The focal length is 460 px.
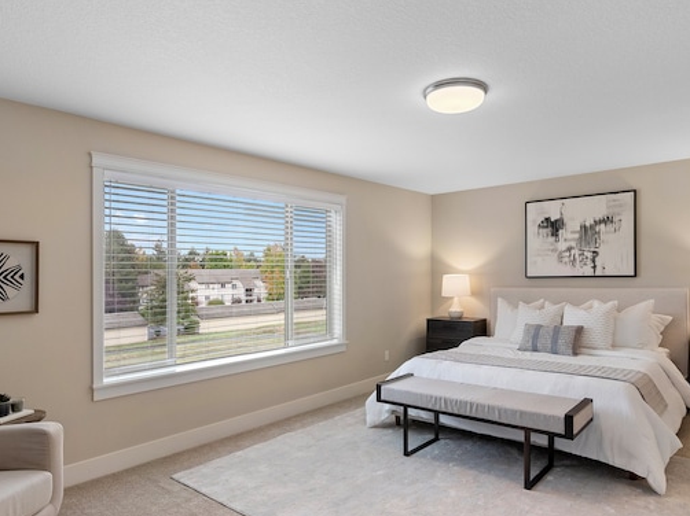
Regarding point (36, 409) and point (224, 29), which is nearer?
point (224, 29)

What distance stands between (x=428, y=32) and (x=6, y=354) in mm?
2984

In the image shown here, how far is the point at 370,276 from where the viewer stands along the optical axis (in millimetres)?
5308

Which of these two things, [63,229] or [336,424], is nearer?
[63,229]

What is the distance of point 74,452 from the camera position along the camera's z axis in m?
3.08

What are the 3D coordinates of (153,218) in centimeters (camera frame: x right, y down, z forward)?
(-144, -29, 363)

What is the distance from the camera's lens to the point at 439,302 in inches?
246

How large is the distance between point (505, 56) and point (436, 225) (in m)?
3.94

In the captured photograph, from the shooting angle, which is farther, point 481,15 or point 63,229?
point 63,229

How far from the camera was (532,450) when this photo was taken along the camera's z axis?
10.7 ft

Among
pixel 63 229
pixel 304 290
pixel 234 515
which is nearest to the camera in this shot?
pixel 234 515

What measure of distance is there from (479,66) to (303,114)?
1243mm

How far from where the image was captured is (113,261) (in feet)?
11.2

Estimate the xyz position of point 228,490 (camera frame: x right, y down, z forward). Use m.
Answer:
(-0.71, 1.44, 2.84)

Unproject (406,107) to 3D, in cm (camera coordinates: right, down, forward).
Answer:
(41, -99, 311)

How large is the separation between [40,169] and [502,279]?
15.3 ft

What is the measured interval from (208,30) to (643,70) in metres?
2.26

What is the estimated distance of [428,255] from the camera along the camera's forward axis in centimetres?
624

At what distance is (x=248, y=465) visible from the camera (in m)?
3.21

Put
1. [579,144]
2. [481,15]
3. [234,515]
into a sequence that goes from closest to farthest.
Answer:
1. [481,15]
2. [234,515]
3. [579,144]

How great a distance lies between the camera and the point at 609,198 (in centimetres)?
477

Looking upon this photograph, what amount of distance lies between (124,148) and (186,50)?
1378 millimetres

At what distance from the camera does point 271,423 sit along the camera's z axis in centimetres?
417
